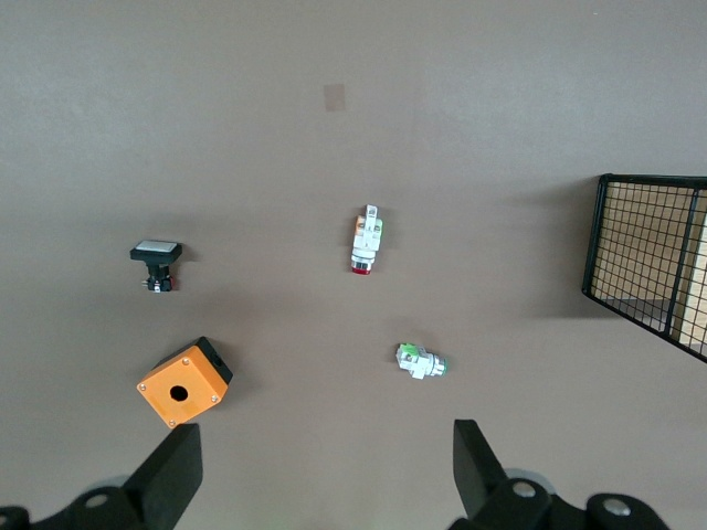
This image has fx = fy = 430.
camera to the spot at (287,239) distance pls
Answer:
53.5 centimetres
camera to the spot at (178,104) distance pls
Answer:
49.1 centimetres
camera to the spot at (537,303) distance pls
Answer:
56.6 centimetres
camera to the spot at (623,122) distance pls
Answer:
51.0 centimetres
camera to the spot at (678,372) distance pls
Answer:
59.9 centimetres
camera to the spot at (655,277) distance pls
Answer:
44.1 centimetres
